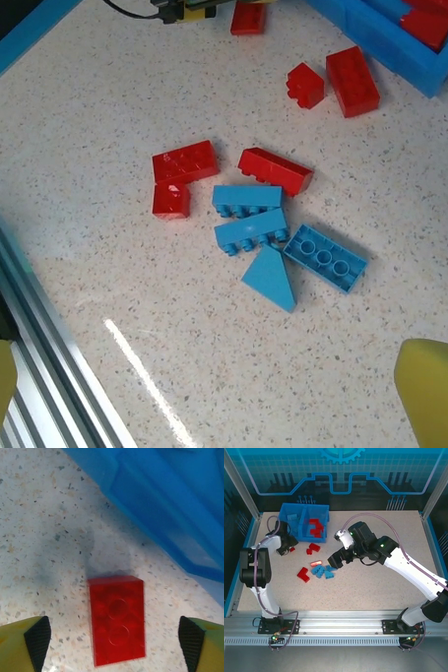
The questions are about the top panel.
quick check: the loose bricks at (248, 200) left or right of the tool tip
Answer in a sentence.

I'm going with right.

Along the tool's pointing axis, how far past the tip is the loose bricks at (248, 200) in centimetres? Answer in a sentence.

It's 25.4 centimeters.

